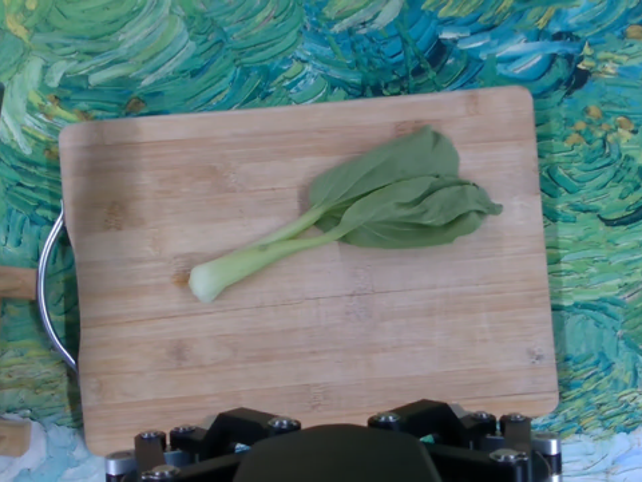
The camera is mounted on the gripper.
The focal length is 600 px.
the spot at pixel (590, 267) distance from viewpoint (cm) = 44
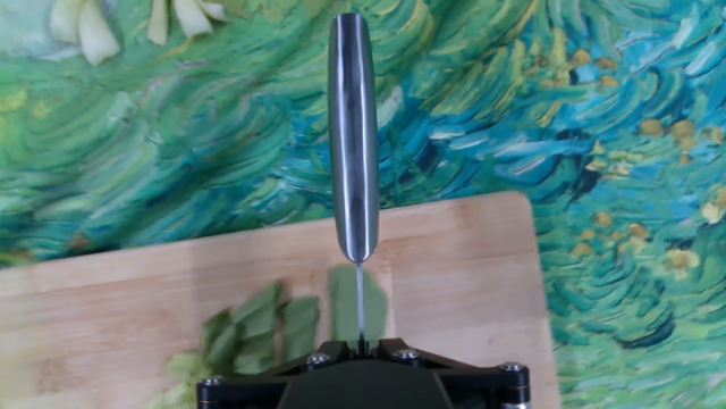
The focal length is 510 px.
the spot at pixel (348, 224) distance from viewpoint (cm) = 17
